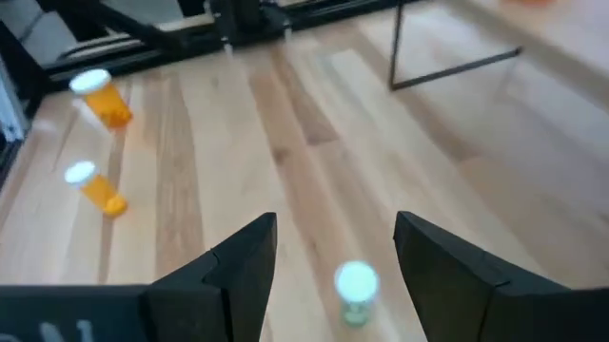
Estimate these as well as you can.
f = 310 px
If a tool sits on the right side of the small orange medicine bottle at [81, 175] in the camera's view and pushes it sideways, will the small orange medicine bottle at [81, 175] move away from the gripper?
yes
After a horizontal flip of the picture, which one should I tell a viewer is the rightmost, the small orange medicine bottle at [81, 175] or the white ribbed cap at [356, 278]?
the small orange medicine bottle
